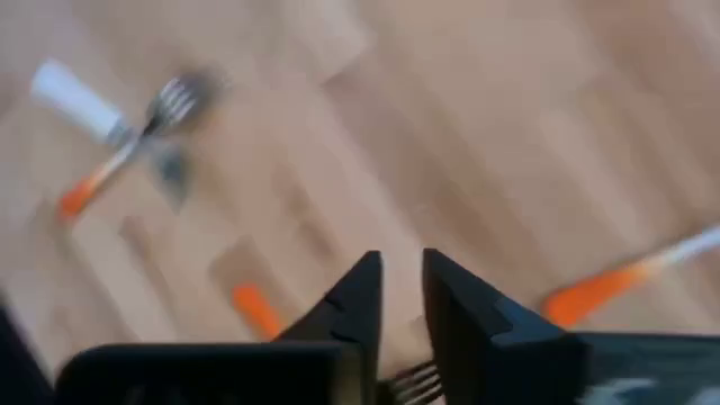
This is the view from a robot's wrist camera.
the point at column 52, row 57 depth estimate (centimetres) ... 26.2
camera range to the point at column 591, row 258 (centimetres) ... 18.6
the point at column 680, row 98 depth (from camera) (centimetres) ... 17.1
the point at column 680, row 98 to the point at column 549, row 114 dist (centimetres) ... 5.7
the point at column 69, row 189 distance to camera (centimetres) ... 26.9
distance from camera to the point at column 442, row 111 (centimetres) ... 19.9
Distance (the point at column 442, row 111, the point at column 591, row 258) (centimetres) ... 10.8
